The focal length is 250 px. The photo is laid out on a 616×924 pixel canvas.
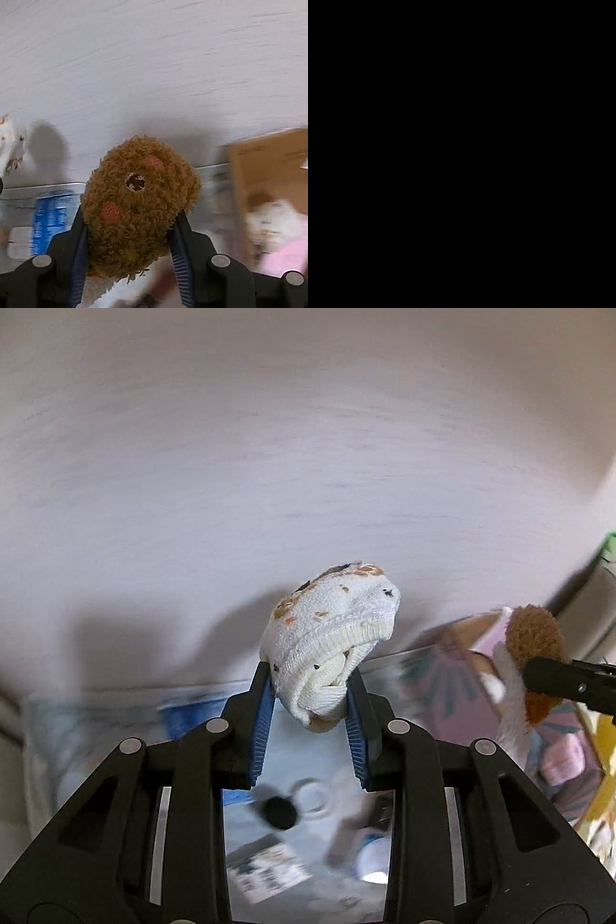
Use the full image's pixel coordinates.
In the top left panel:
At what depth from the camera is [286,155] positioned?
0.241 metres

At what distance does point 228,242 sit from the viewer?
0.923 ft

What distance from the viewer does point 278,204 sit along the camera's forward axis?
22.3cm

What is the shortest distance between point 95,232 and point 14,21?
0.484ft

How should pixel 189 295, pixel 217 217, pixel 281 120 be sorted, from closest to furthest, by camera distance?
pixel 189 295, pixel 281 120, pixel 217 217

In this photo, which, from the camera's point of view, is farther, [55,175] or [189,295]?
[55,175]

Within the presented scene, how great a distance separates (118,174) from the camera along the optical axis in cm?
10.8

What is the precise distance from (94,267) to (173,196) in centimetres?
4.8

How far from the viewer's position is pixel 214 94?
0.198 m

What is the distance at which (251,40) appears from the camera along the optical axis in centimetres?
15.2

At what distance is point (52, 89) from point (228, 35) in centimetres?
14.3

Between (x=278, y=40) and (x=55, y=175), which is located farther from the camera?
(x=55, y=175)

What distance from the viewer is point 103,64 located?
0.174m

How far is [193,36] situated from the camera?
0.154 m

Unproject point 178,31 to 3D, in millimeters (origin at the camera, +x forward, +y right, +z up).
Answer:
(150, 17, 79)

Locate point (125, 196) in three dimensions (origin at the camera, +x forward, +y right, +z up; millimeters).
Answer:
(104, -11, -18)

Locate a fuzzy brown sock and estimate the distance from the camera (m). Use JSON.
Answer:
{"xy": [136, 209], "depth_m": 0.102}

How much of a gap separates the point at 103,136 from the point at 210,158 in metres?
0.122

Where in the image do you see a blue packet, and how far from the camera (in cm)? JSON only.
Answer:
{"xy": [50, 221], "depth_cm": 34.9}

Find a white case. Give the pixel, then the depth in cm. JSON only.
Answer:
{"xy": [20, 241], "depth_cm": 35.3}
